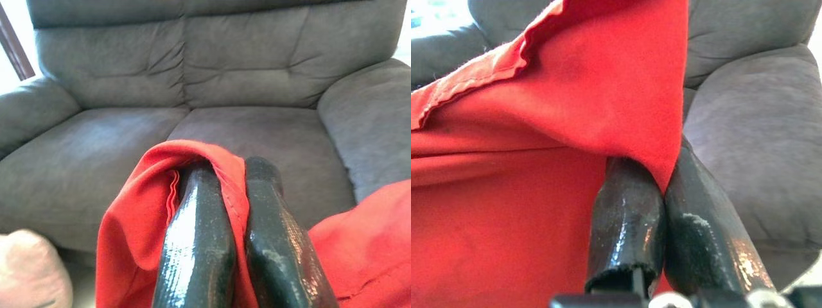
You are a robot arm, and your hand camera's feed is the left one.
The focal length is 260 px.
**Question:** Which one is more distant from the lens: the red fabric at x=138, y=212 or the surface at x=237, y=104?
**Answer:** That's the surface at x=237, y=104.

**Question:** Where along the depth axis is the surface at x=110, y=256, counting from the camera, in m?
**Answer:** 0.088 meters.

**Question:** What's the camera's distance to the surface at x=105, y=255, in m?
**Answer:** The surface at x=105, y=255 sits about 0.088 meters away.

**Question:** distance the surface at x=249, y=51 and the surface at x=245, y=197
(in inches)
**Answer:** approx 36.0 inches

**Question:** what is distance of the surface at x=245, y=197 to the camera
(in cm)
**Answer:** Roughly 6.4 centimeters.

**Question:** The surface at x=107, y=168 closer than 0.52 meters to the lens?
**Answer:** No.

